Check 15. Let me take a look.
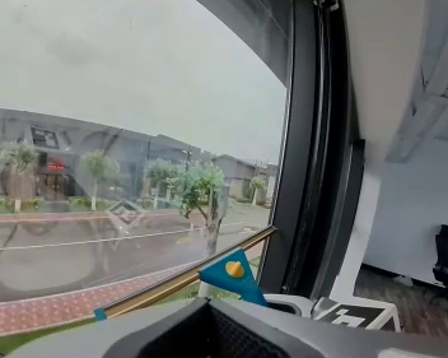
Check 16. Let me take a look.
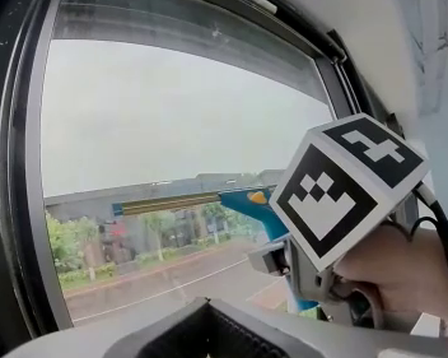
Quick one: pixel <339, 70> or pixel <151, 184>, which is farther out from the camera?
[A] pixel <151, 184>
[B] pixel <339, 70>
B
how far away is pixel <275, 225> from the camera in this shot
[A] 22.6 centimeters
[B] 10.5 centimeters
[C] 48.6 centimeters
A
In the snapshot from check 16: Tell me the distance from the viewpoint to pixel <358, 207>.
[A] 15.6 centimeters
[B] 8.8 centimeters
B
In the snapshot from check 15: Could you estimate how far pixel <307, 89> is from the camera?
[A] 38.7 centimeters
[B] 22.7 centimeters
A
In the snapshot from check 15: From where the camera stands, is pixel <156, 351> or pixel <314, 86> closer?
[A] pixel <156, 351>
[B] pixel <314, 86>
A
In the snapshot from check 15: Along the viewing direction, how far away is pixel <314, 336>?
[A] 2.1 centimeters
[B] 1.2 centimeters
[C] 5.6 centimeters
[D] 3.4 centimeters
C
